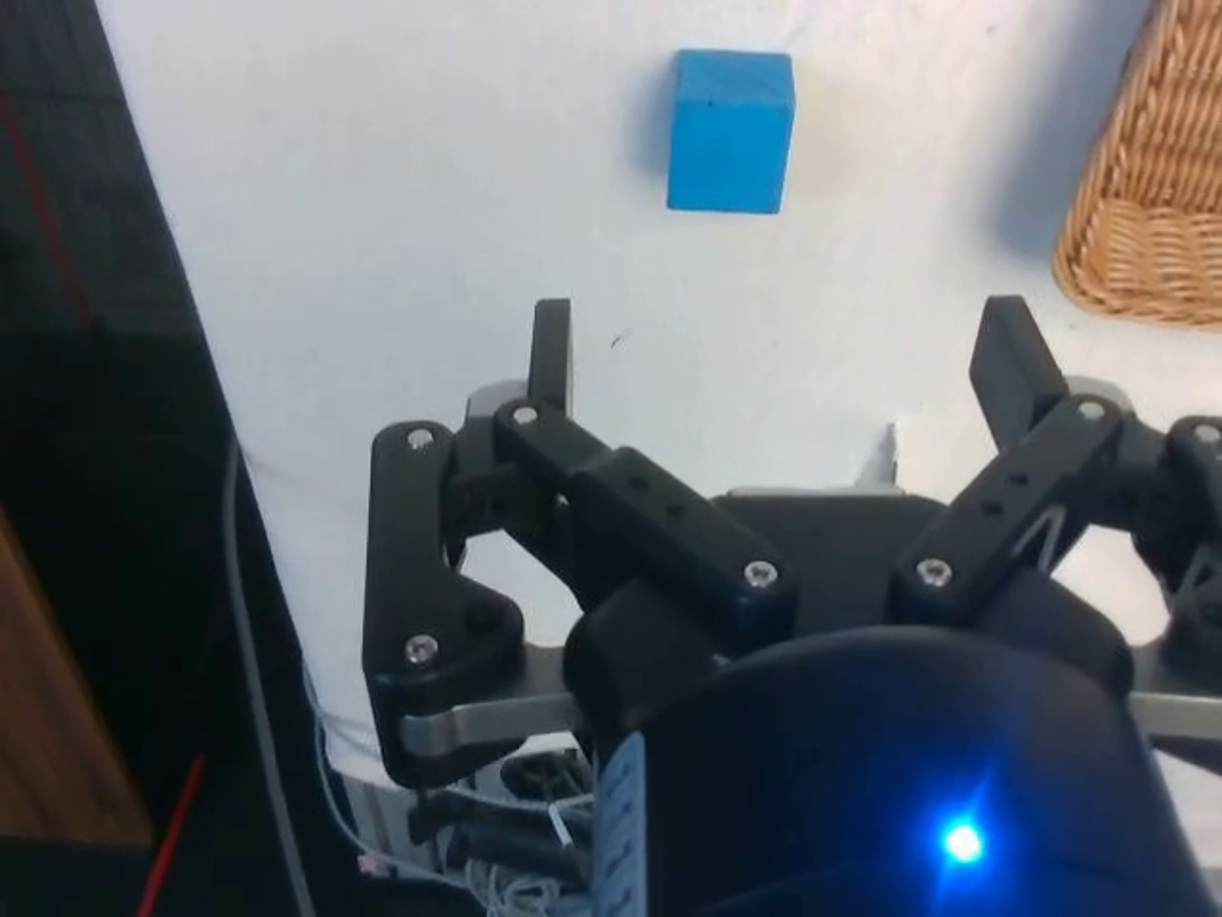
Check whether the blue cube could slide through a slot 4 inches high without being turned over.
yep

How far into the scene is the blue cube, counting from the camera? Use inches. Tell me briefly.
It's about 18.5 inches away.

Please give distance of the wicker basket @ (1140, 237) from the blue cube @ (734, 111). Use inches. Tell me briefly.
7.7 inches

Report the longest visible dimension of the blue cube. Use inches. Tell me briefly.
It measures roughly 2.7 inches.

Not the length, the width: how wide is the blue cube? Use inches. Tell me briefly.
Roughly 1.9 inches.

